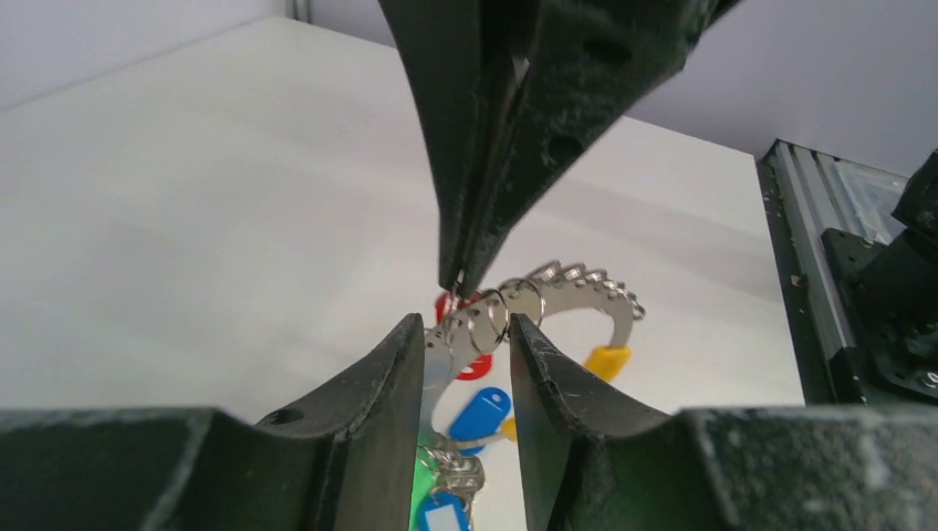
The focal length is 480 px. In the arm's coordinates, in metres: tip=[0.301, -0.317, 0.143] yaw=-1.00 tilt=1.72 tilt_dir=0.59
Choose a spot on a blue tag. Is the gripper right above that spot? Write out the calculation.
Blue tag: pixel (477, 423)
Going straight down, the gripper lands at: (466, 324)
Gap right in the image ≈ 0.024 m
Gap up in the image ≈ 0.046 m (measured in the arm's xy plane; from this camera angle, the point appears below the landing spot)
Image right, in the arm's axes = (cos(yaw), sin(yaw)) = (cos(-1.00), sin(-1.00)) = (0.540, -0.841)
Image up, in the arm's axes = (-sin(yaw), cos(yaw)) = (0.841, 0.540)
Move = gap right × image right + gap up × image up = 0.024 × (0.540, -0.841) + 0.046 × (0.841, 0.540) = (0.052, 0.005) m
Goal = tip + move = (0.301, -0.317) + (0.052, 0.005) = (0.353, -0.312) m
Distance to move = √(0.052² + 0.005²) = 0.052 m
Lined up (within 0.02 m)? 0.052 ≥ 0.02, so no
